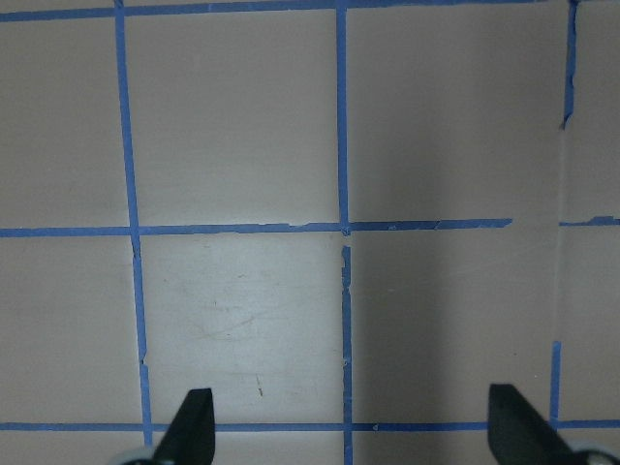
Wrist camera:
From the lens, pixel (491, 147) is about 49.0 cm away.
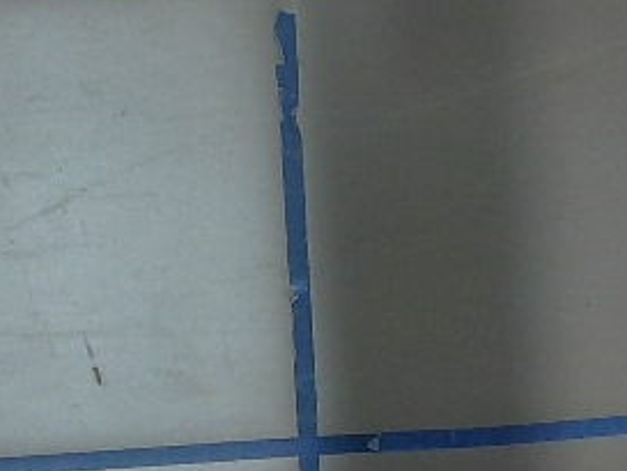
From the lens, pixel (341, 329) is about 53.2 cm away.
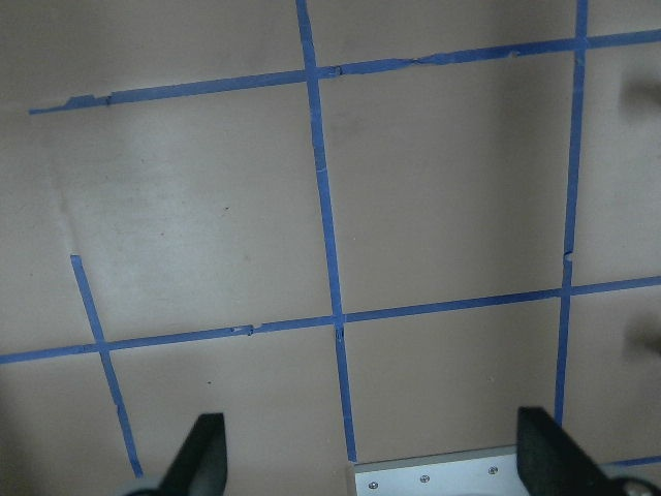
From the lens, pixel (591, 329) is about 51.5 cm away.
